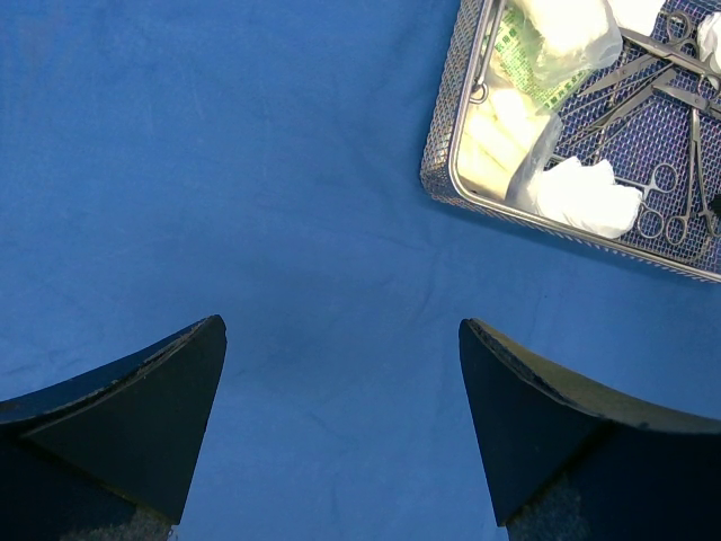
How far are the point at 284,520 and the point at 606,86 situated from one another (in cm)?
46.3

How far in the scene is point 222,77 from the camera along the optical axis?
31.6cm

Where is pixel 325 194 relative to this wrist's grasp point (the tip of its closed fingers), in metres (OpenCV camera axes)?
(-0.021, -0.080, 0.194)

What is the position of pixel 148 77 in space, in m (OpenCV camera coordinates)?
(-0.146, -0.137, 0.304)

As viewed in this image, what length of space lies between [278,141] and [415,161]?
0.11m

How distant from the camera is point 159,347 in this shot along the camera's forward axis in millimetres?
111

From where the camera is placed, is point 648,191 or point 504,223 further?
point 648,191

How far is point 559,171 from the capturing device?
0.38 meters

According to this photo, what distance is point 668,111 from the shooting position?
1.346 feet

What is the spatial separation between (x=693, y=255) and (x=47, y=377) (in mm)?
574

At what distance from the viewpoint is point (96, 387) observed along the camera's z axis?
0.283 feet

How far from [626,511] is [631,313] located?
1.428 ft

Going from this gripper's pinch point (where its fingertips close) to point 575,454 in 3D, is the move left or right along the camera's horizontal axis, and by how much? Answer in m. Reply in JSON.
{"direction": "right", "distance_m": 0.040}

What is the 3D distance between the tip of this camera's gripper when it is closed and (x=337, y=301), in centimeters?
20.6

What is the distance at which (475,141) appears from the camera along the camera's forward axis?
337 millimetres

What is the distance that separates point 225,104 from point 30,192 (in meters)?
0.14

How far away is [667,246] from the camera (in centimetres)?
42.7

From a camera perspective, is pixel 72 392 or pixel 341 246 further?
pixel 341 246

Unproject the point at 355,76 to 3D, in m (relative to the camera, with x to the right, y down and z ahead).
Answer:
(-0.002, -0.153, 0.338)

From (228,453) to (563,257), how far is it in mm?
335

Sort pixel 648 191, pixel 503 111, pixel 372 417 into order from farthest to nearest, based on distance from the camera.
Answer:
pixel 648 191 → pixel 372 417 → pixel 503 111

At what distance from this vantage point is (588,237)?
345mm

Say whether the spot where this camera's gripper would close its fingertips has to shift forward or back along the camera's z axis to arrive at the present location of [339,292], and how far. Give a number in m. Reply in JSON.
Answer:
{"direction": "forward", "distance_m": 0.205}

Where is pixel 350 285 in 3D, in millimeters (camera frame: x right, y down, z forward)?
(-6, 8, 356)

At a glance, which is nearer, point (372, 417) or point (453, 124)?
point (453, 124)

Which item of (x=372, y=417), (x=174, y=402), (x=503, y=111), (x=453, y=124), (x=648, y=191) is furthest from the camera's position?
(x=648, y=191)

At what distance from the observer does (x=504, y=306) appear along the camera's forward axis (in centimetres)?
39.4
